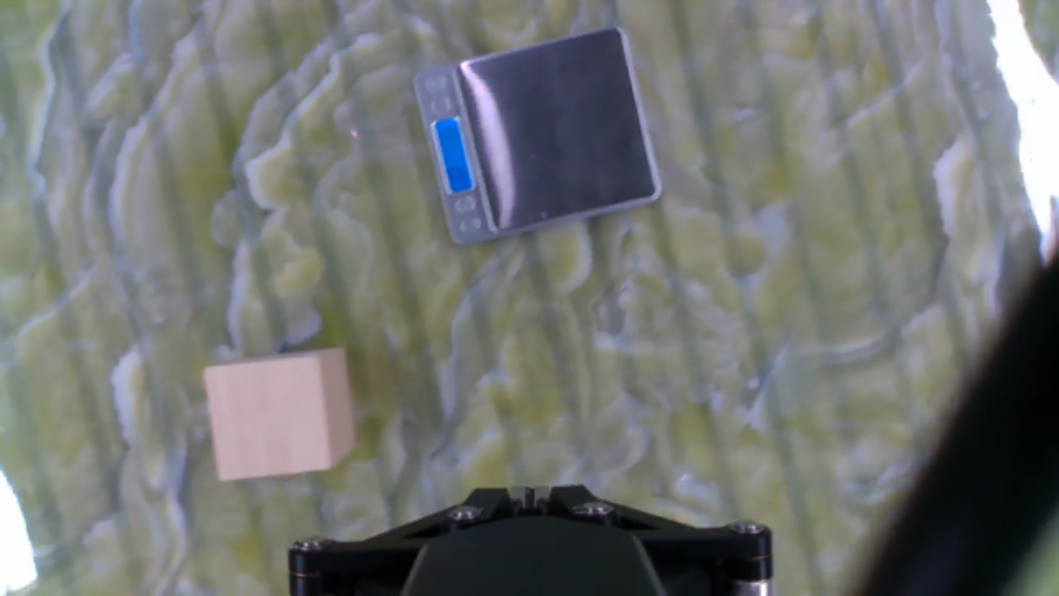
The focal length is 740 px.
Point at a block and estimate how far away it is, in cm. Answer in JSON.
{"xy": [282, 408], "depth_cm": 39.4}
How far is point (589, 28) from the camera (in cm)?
45.2
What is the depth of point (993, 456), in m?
0.46
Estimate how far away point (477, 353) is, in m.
0.46
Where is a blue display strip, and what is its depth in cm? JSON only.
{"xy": [447, 126], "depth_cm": 44.1}
